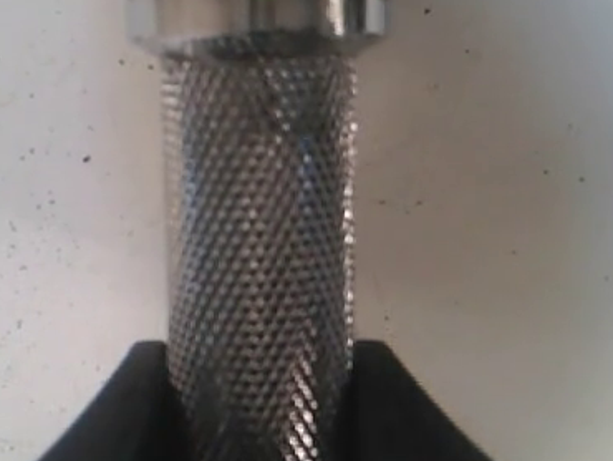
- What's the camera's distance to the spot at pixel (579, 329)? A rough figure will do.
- About 16 centimetres from the camera.
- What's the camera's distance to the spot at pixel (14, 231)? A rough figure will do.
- About 15 centimetres from the camera.
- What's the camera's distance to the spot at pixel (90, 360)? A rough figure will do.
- About 16 centimetres from the camera.
